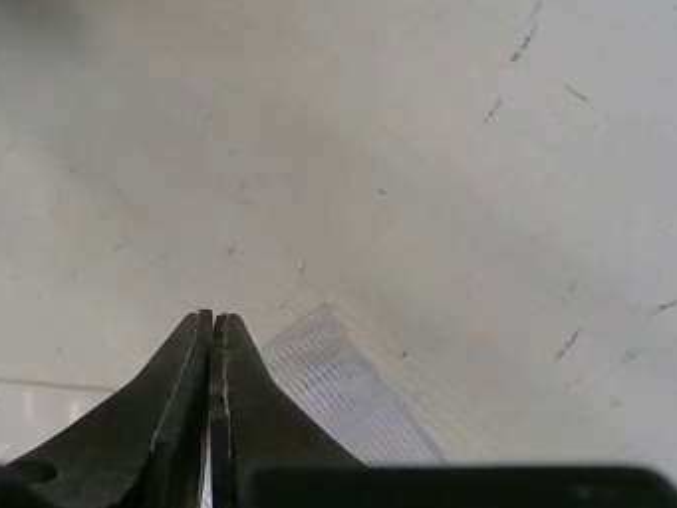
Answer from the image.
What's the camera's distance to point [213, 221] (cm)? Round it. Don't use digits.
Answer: Thirty-two centimetres.
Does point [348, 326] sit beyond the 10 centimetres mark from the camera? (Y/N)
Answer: Y.
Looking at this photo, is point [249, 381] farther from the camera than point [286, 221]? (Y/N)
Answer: N.
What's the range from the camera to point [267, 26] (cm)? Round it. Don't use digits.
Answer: Thirty-five centimetres.
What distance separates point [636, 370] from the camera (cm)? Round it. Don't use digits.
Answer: Thirty-two centimetres.
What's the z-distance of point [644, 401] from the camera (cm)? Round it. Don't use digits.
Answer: Thirty-two centimetres.
